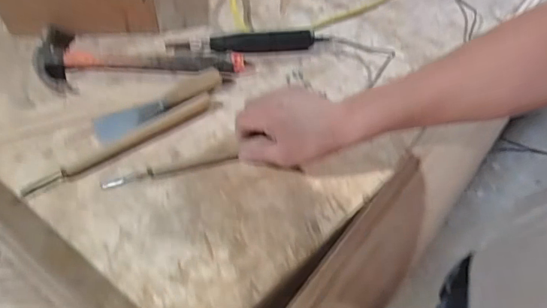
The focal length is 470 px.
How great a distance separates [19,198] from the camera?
51.2cm

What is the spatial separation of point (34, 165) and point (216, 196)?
21.7 centimetres

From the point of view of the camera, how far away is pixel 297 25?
0.677 meters

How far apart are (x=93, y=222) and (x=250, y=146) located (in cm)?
18.9

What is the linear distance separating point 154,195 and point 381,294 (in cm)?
26.2

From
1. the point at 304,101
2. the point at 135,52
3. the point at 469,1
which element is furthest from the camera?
the point at 469,1

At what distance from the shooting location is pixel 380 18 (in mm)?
699

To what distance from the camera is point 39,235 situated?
0.488 meters

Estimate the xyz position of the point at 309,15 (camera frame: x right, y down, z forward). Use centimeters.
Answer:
(5.4, -20.9, 70.2)

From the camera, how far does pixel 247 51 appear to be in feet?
2.130

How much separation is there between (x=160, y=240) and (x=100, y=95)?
0.227 meters

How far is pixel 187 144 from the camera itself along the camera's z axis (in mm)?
556

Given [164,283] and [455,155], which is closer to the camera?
[164,283]

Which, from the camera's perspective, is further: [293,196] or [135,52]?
[135,52]

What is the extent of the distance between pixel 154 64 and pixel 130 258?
0.259 meters

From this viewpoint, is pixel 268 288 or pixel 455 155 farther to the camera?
pixel 455 155

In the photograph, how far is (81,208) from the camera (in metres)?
0.510

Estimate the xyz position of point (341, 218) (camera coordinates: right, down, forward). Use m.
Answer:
(0.074, 0.071, 0.509)

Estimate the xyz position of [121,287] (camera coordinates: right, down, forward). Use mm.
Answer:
(-150, 132, 461)

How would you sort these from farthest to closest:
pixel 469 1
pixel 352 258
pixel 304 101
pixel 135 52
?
pixel 469 1 > pixel 135 52 > pixel 304 101 > pixel 352 258

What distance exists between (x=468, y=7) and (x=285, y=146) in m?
0.442

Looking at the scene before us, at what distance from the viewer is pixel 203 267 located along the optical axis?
1.541 feet

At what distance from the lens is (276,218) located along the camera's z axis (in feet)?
1.663
